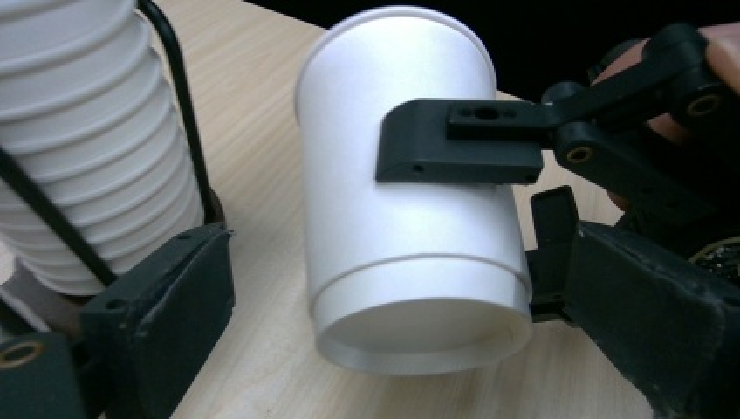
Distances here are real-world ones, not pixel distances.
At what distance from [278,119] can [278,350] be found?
0.614ft

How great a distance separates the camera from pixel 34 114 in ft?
0.38

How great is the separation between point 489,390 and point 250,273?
147 millimetres

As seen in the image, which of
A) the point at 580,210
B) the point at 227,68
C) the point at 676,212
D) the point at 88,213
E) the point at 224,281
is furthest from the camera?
the point at 227,68

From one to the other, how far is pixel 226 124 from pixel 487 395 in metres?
0.26

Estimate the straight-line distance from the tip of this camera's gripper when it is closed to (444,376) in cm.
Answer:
12.1

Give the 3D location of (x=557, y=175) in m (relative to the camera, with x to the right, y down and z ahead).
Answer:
(0.152, -0.028, 0.306)

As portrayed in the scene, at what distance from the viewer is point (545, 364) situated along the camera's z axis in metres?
0.21

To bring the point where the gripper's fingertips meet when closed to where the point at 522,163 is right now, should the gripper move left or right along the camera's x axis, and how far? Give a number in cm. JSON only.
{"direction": "right", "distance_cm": 2.9}

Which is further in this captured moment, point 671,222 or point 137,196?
point 137,196

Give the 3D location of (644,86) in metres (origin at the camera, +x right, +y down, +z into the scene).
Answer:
(0.066, -0.029, 0.090)

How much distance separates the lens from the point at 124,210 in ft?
0.51

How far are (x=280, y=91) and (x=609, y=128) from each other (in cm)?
28.9

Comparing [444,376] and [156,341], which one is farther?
[444,376]

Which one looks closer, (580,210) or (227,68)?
(580,210)

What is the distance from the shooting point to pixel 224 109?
0.31 m

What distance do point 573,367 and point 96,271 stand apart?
0.25 m

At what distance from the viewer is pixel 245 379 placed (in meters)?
0.19

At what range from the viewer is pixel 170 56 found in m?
0.16

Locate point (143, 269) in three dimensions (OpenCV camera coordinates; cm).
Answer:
(-4.2, 1.1, 7.0)

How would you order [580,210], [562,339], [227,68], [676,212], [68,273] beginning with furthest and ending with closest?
[227,68] → [580,210] → [562,339] → [68,273] → [676,212]

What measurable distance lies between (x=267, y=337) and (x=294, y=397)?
0.110 ft

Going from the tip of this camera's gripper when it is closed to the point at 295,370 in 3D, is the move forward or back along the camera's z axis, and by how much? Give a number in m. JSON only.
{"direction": "forward", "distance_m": 0.079}

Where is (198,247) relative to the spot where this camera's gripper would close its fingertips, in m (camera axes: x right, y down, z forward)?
(-0.046, 0.000, -0.034)

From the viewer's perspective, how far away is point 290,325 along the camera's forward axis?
0.21 metres

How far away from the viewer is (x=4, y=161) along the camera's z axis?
11.4 centimetres

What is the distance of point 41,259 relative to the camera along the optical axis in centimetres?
16.2
